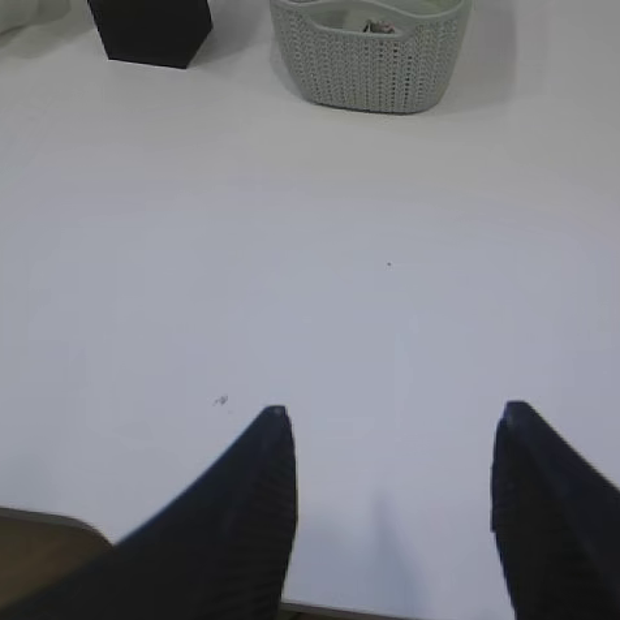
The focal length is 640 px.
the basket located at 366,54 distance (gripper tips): 406mm
